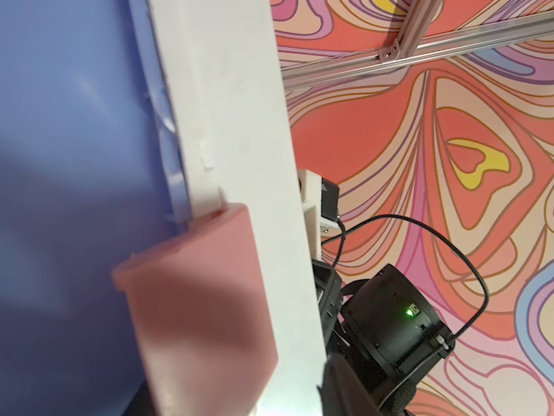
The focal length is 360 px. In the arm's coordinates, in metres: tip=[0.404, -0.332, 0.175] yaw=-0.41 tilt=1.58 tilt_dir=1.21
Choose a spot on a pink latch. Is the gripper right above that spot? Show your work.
Pink latch: at (201, 332)
Going straight down, the gripper lands at: (242, 383)
Offset right in the picture: about -0.018 m
Offset up in the picture: about 0.000 m
Picture right, in the arm's axes = (cos(yaw), sin(yaw)) = (cos(-0.41), sin(-0.41)) = (0.917, -0.399)
Picture up, in the arm's axes = (-sin(yaw), cos(yaw)) = (0.399, 0.917)
Move = offset right * picture right + offset up * picture up = -0.018 * (0.917, -0.399) + 0.000 * (0.399, 0.917) = (-0.017, 0.007) m
Goal = tip + move = (0.404, -0.332) + (-0.017, 0.007) = (0.387, -0.325) m
Distance to move = sqrt((-0.017)^2 + 0.007^2) = 0.018 m
Lined up (within 0.02 m)? 0.018 < 0.02, so yes
